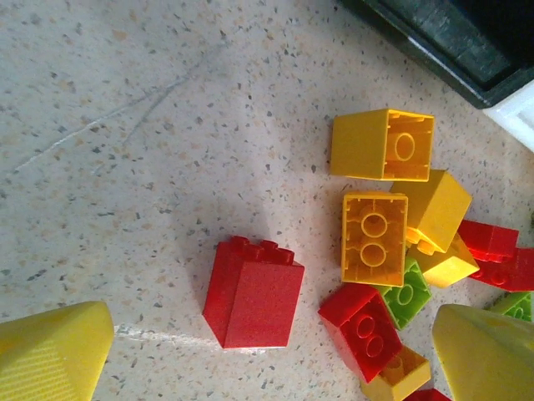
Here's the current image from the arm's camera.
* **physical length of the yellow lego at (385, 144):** 5 cm.
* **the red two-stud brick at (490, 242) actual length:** 4 cm.
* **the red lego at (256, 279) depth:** 14 cm.
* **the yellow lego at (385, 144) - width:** 3 cm.
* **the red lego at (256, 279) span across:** 4 cm.
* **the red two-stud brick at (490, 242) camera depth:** 21 cm.
